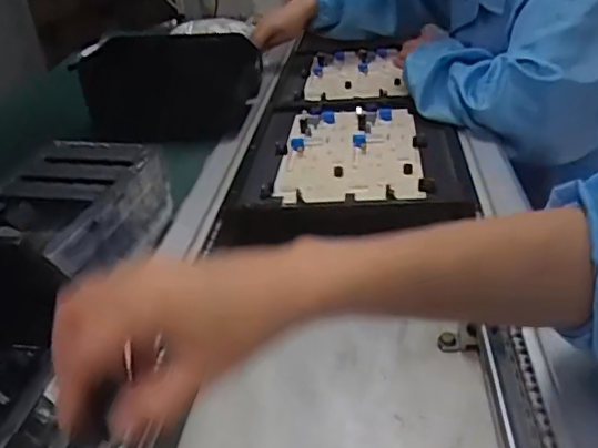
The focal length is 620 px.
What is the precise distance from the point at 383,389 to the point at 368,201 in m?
0.210

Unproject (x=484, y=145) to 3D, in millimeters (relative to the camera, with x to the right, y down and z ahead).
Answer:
(227, -96, 760)

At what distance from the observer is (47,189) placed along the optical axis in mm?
558

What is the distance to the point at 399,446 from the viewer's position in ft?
1.699

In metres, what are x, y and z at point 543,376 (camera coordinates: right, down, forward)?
(0.168, 0.105, 0.425)

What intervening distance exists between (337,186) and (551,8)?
31.3 cm

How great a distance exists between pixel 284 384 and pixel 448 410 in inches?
5.81

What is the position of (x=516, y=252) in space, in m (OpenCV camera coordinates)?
(0.120, 0.016, 0.343)

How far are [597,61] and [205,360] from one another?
60.6cm

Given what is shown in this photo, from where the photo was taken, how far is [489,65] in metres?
0.763

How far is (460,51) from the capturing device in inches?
32.82

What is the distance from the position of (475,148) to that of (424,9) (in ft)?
1.801

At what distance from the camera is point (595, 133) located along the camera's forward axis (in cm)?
79.0

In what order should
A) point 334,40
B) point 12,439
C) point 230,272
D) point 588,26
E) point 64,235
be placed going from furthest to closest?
point 334,40 > point 588,26 > point 64,235 > point 12,439 > point 230,272

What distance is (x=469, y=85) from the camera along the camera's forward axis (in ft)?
2.512

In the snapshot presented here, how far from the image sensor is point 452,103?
0.801 meters

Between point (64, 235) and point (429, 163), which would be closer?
point (64, 235)

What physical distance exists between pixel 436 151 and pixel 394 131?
0.279 feet

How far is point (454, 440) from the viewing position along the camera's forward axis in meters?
0.522

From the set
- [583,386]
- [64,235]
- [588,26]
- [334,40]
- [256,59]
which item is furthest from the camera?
[334,40]

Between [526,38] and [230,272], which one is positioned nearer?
[230,272]

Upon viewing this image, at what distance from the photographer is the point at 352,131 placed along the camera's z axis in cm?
84.6

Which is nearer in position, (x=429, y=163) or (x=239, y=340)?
(x=239, y=340)
